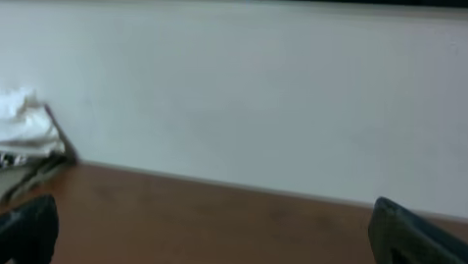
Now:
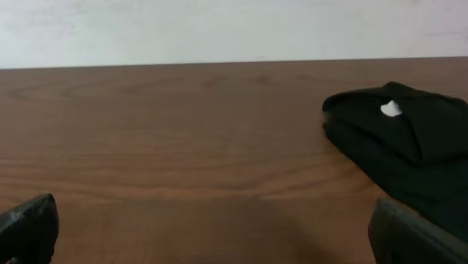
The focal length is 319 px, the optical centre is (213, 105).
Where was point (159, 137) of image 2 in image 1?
out of view
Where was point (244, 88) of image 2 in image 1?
[302, 228]
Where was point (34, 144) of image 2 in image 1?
[111, 249]
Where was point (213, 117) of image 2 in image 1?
[271, 256]
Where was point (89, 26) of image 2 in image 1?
[173, 142]
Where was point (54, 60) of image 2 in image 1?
[136, 164]
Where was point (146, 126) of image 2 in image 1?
[208, 252]
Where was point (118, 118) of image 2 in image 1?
[185, 237]
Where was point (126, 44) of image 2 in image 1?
[200, 162]
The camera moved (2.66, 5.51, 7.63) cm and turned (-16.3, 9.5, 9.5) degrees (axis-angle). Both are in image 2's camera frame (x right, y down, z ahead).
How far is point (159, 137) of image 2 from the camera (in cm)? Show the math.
Match in image 1: out of view, so can't triangulate
Depth by eye: about 41.0 cm
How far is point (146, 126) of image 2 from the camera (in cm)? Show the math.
Match in image 1: (208, 252)
Lens distortion: small
Corrected for the turn = (208, 252) rotated by (16.3, -9.5, -9.5) degrees = (173, 157)
Shift in y = 157 - 126 = 31 px
Pixels from centre = 157 - 105 = 52 px
Depth = (focal length * move down - pixels from centre * move ahead) / shift = (319 * 5.51 - 52 * 7.63) / 31 = (1757.69 - 396.76) / 31 = 1360.93 / 31 = 43.9 cm
